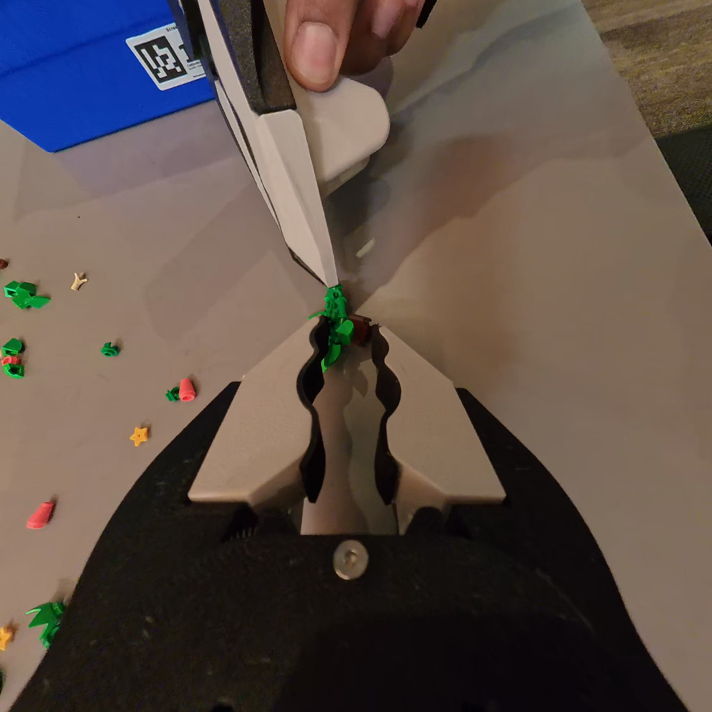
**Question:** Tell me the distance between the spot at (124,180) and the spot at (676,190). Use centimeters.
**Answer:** 35.1 cm

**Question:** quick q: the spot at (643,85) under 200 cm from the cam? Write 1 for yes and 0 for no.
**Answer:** 1

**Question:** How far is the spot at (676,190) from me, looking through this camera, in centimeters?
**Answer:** 15.7 cm

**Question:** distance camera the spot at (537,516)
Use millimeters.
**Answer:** 61 mm

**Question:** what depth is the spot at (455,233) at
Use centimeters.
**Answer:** 17.1 cm

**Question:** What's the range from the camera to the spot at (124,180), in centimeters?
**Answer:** 22.3 cm

